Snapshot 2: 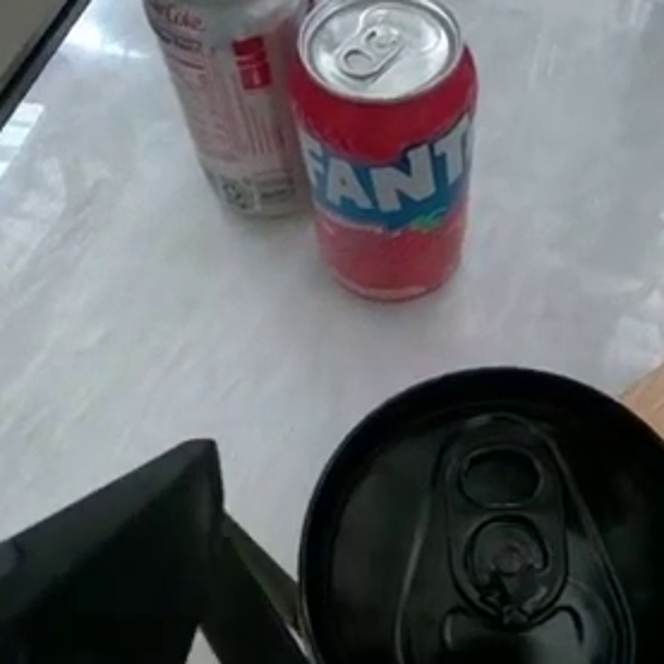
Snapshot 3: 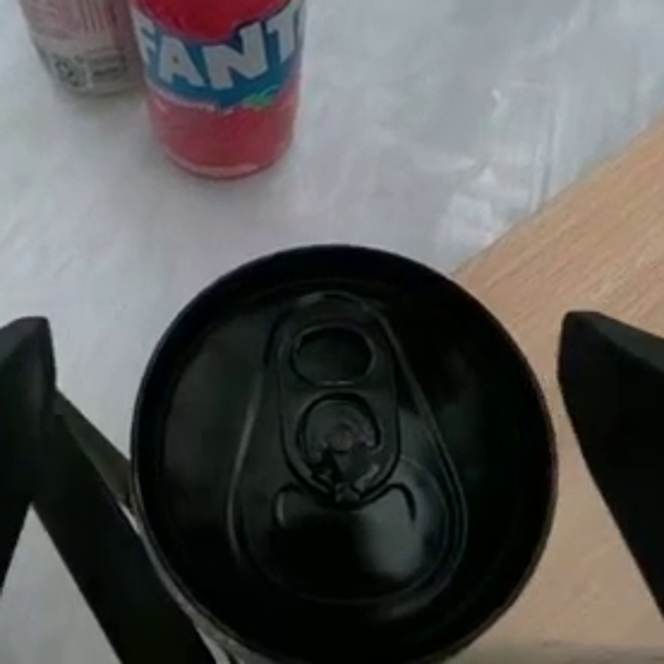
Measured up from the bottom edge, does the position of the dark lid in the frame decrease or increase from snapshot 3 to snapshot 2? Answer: decrease
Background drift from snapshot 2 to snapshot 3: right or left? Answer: left
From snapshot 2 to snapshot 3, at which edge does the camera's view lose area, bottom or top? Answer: top
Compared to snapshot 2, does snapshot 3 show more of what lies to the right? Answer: yes
